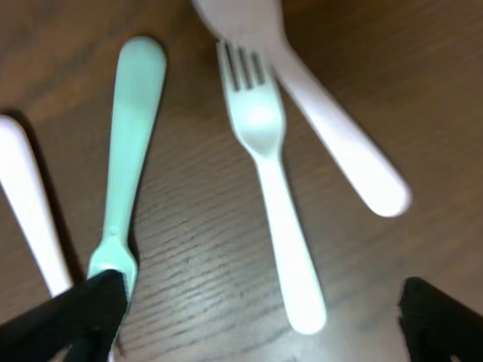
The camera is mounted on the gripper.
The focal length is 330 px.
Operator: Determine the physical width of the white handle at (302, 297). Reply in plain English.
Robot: Best guess: 0.7 inches.
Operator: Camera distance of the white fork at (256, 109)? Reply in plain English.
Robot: The depth is 6.5 inches.
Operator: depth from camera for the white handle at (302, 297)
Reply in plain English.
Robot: 7.3 inches.
